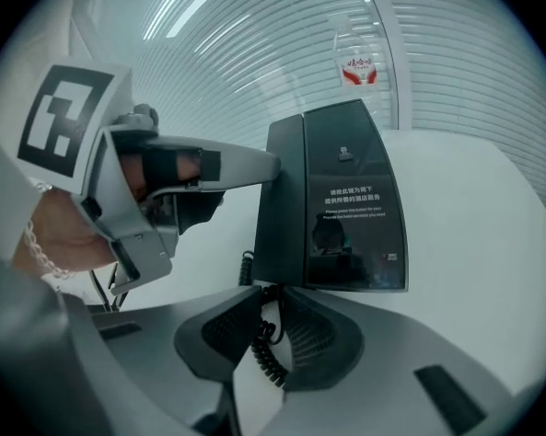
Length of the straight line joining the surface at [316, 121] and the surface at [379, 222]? 11.8 cm
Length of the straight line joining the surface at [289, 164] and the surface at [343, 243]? 8.7 cm
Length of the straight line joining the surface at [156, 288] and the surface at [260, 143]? 53.5 cm
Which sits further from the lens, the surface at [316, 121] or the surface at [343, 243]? the surface at [316, 121]
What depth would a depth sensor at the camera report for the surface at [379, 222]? 7.9 cm
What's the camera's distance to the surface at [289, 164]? 12.9 cm
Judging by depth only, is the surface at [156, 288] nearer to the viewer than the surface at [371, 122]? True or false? false
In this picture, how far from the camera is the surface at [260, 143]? 46.5 cm
